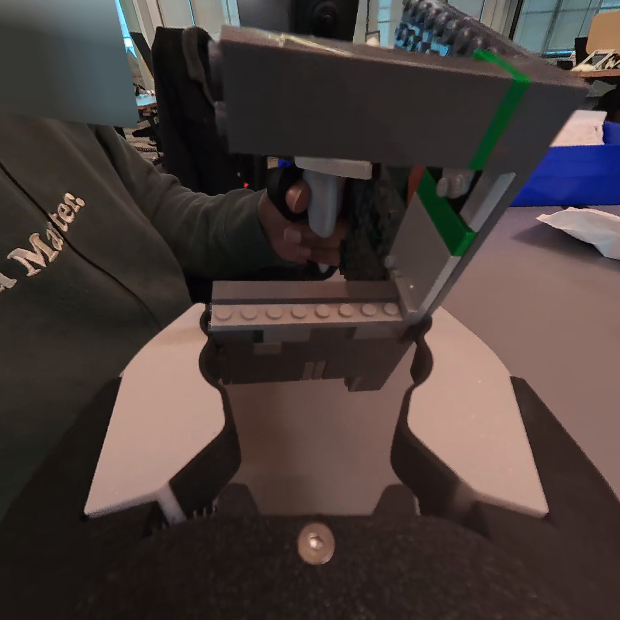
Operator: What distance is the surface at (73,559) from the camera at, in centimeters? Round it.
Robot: 5 centimeters.
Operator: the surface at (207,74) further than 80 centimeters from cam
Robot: Yes.
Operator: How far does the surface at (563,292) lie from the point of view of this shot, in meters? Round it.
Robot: 0.37 meters.
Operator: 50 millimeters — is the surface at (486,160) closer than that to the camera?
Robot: No.
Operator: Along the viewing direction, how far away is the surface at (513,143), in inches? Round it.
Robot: 3 inches.
